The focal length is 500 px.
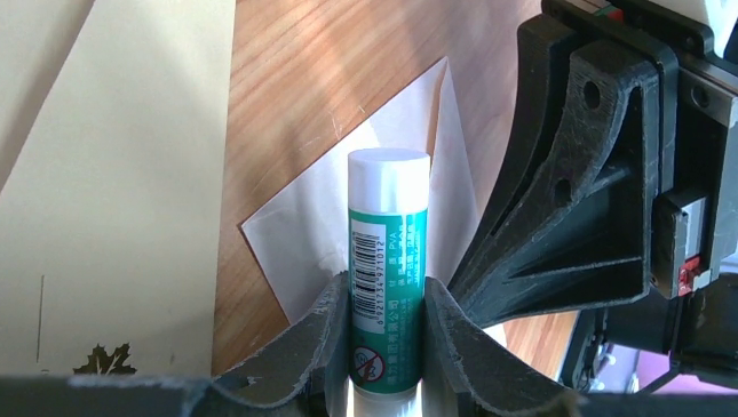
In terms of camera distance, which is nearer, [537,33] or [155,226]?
[155,226]

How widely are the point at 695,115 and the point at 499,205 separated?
2.69 inches

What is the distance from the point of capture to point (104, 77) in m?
0.091

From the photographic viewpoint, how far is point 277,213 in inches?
5.11

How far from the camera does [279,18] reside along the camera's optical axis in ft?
0.410

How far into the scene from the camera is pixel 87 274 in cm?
9.1

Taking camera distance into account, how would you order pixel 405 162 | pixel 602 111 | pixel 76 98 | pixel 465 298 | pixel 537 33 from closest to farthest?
pixel 76 98 → pixel 405 162 → pixel 602 111 → pixel 537 33 → pixel 465 298

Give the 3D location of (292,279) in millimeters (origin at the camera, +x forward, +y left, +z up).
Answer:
(137, 21, -20)

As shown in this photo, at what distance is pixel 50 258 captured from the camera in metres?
0.086

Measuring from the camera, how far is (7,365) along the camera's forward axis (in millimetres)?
82

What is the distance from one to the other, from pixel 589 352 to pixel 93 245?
0.445 meters

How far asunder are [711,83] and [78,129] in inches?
5.44

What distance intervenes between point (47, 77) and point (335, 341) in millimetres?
67

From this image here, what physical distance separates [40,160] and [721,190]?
0.167m

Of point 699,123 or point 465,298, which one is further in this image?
point 465,298

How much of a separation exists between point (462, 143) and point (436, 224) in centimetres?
3.9

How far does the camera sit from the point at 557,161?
153mm

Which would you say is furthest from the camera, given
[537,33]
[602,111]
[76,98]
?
[537,33]

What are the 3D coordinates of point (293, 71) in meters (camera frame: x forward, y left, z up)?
(0.130, 0.019, 0.035)

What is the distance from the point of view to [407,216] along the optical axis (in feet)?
0.368

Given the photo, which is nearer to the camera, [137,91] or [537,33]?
[137,91]

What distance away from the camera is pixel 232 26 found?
0.114m

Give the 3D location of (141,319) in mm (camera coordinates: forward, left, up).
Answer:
(100, 46, -22)
